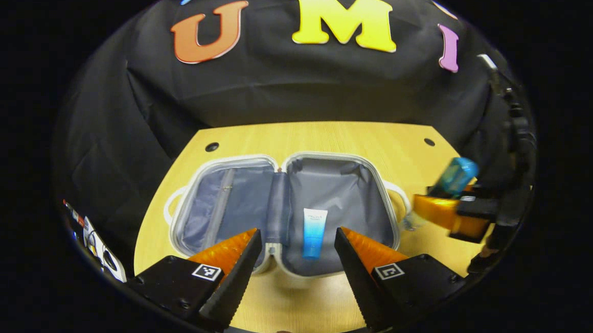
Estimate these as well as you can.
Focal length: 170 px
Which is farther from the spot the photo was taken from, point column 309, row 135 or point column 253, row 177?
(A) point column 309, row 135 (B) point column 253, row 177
(A)

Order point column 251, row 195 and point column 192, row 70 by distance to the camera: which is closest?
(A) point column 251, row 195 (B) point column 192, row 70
(A)

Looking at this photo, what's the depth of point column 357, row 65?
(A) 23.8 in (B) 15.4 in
(B)

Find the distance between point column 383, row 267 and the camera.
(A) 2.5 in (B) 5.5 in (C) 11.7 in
(A)

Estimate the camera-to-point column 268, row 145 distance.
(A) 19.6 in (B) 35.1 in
(A)

